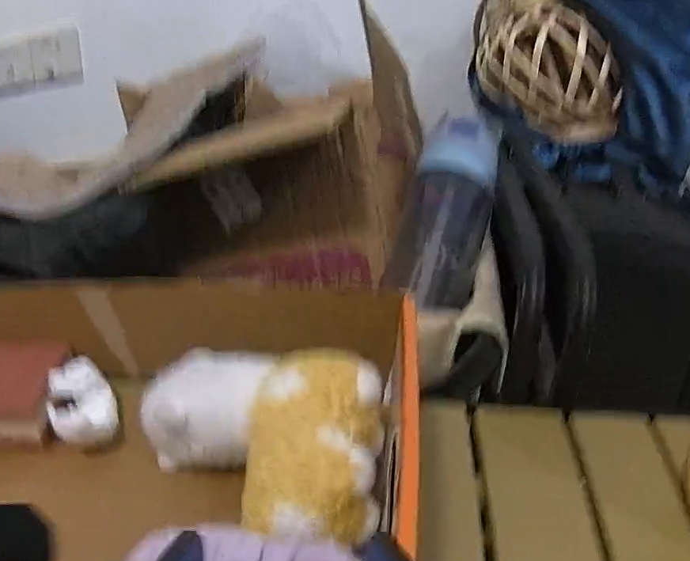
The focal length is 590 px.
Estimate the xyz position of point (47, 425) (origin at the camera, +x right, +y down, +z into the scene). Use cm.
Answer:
(-16.6, 7.6, 29.2)

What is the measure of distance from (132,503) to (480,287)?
0.28 meters

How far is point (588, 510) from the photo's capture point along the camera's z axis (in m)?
0.26

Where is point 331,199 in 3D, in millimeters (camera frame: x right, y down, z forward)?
(-11, -67, 484)

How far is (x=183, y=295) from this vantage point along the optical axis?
0.32m

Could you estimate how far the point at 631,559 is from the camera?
23.2cm

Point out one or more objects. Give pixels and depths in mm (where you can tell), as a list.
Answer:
- wicker ball [547, 63]: 640 mm
- water bottle [448, 206]
- black bag [639, 302]: 503 mm
- slatted table [562, 483]: 280 mm

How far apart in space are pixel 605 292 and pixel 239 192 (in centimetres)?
33.7

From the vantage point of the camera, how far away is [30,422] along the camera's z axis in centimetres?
28.2

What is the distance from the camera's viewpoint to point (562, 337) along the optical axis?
32.8cm

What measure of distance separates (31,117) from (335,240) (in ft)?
2.19

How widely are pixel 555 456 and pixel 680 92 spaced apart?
1.657 feet

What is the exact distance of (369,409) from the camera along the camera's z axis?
254 millimetres

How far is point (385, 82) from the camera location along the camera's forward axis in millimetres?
529

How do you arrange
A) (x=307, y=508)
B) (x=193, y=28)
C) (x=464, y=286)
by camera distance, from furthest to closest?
(x=193, y=28)
(x=464, y=286)
(x=307, y=508)

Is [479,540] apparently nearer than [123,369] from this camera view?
Yes

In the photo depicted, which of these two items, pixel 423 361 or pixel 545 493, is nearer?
pixel 545 493

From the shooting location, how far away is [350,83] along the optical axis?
72.8cm
